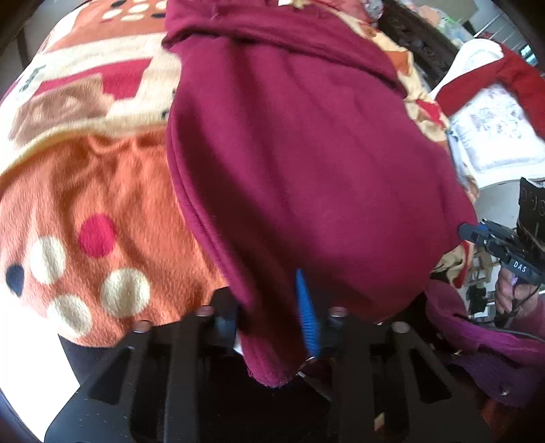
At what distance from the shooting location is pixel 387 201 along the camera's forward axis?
15.6cm

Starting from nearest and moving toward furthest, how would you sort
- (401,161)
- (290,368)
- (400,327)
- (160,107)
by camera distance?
1. (400,327)
2. (290,368)
3. (160,107)
4. (401,161)

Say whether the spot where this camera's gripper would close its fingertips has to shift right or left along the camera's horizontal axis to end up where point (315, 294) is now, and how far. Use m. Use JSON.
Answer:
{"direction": "right", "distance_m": 0.022}

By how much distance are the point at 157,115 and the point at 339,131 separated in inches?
6.22

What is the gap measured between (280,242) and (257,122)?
91mm

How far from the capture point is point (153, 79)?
14.5cm

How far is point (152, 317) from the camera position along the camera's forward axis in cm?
11.2

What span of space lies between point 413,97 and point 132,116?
54.1cm

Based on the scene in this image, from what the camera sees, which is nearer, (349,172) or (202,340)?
(202,340)

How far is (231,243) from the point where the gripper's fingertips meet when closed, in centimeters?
3.8

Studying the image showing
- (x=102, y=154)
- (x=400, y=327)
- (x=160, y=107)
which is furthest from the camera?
(x=160, y=107)

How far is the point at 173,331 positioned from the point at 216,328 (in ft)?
0.059

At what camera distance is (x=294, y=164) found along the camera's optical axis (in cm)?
14.7

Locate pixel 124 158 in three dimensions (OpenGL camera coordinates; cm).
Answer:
(-10.6, 4.7, -12.2)

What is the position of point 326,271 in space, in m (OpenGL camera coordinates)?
(0.038, -0.032, -0.135)

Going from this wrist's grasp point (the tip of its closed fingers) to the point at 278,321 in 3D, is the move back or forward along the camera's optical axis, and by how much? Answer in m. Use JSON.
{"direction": "back", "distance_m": 0.024}

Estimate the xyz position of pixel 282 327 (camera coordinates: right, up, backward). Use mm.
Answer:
(8, -58, -107)

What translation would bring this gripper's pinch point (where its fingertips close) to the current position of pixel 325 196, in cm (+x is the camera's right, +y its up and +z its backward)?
(4.0, 5.4, -1.5)

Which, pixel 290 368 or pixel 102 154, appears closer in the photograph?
pixel 290 368

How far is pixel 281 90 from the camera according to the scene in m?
0.171

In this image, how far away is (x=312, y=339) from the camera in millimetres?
72

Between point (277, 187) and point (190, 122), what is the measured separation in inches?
3.01

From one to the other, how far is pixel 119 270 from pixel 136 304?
25 mm

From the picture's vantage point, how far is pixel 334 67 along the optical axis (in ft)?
0.728

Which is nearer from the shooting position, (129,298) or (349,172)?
(129,298)

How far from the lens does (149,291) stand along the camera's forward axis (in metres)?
0.114

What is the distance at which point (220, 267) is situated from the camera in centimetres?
10.0
